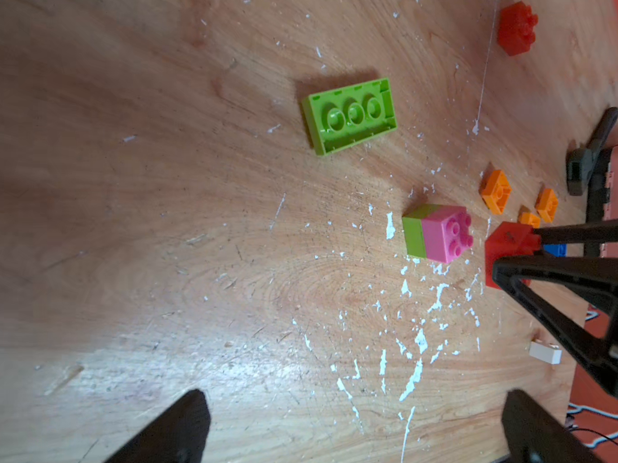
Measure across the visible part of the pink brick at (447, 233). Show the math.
Real span ≈ 3.5 cm
Opposite edges: (424, 237), (468, 231)
Span in pixels = sqrt((468 - 424)^2 + (237 - 231)^2) = 44 px
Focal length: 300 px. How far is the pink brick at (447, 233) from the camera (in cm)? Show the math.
Depth = focal length * real span / span in pixels = 300 * 3.5 / 44 = 23.9 cm
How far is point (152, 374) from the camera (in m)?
0.145
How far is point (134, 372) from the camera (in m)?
0.140
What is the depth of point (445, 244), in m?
0.217
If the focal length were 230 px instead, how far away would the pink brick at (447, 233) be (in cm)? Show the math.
Depth = focal length * real span / span in pixels = 230 * 3.5 / 44 = 18.3 cm
